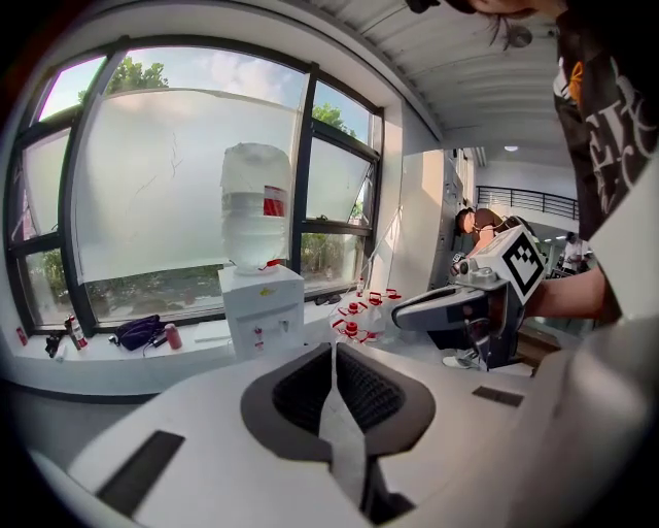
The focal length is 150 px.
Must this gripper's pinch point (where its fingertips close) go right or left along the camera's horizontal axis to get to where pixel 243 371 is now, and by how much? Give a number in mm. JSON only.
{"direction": "left", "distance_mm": 51}

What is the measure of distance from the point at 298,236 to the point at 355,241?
0.81 meters

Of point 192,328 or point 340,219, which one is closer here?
point 192,328

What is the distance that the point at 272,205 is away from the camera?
1.601ft

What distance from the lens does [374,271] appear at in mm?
1721

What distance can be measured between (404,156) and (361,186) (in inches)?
20.96

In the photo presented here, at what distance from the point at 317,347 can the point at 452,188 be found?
179.1cm

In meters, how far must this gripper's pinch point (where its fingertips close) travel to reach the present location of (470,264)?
0.19

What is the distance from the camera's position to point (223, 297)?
1.365 feet

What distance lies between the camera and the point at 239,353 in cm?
47.8

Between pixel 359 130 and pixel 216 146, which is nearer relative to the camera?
pixel 216 146

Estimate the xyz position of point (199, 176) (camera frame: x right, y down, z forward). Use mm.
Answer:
(-835, -563, 721)

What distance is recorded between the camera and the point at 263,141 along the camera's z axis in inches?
34.90

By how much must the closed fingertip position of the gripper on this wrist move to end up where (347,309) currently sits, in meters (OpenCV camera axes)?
(0.107, 0.274, 1.028)

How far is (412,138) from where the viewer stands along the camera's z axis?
4.415 feet

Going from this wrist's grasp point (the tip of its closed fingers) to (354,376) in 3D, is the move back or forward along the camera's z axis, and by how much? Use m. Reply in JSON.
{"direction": "back", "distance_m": 0.031}

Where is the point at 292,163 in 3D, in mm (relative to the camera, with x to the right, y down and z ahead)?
(-293, -770, 1023)

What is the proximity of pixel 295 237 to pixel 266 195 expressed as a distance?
0.67m

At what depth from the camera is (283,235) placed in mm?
590

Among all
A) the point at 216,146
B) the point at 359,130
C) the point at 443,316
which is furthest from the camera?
the point at 359,130

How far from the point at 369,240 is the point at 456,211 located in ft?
3.50

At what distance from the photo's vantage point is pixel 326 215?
1359 millimetres

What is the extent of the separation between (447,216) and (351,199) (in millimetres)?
938

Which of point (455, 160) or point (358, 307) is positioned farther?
point (455, 160)

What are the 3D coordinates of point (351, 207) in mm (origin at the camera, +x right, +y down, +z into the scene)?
(199, -595, 1519)

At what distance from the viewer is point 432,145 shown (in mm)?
1709

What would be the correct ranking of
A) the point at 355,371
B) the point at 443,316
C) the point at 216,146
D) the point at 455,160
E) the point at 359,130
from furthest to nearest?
1. the point at 455,160
2. the point at 359,130
3. the point at 216,146
4. the point at 443,316
5. the point at 355,371
